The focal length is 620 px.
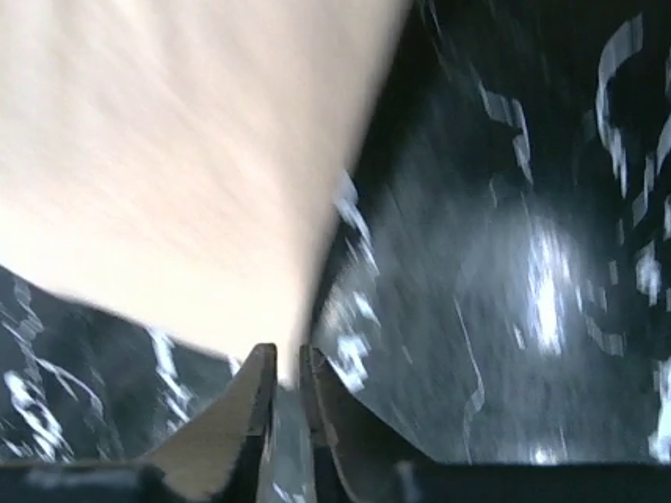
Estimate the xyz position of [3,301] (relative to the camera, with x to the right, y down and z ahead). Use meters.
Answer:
(-0.158, 0.024, 0.280)

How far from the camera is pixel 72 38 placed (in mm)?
200

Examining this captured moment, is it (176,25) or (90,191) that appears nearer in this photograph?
(176,25)

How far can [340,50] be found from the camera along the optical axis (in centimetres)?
18.4

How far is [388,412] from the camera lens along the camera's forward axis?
0.23 m

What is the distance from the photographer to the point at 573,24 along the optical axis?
163mm

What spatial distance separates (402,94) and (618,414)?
0.410ft

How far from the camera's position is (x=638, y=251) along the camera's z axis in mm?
181

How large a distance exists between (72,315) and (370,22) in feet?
0.60

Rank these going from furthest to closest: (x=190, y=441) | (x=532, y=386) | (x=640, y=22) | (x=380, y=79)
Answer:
(x=532, y=386) > (x=380, y=79) > (x=640, y=22) > (x=190, y=441)

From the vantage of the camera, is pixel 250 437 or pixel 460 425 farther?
pixel 460 425

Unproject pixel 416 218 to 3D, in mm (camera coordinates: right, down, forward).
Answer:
(25, -10, 198)

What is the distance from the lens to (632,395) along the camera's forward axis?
0.20m

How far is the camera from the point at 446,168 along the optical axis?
18.9 centimetres

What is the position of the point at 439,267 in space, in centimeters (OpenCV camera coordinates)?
(3.4, 0.5, 20.3)

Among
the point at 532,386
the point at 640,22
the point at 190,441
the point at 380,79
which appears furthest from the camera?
the point at 532,386

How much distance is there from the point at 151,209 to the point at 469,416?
139 mm

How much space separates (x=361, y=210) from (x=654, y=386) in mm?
107

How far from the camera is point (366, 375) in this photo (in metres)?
0.23

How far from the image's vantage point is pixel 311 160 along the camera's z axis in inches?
7.91

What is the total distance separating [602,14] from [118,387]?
9.47 inches

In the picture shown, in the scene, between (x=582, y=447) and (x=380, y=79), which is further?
(x=582, y=447)
